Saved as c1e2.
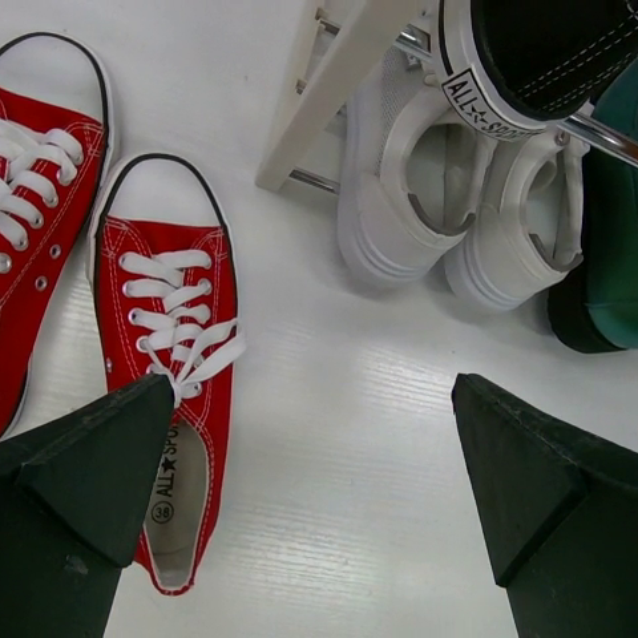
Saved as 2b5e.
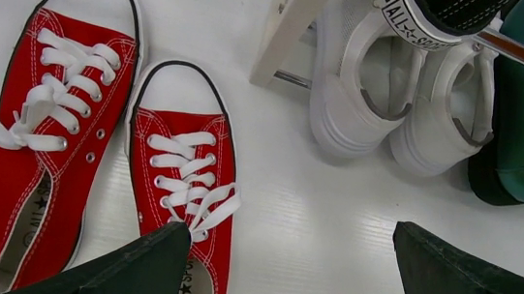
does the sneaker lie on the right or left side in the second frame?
right
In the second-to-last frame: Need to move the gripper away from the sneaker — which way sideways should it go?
right
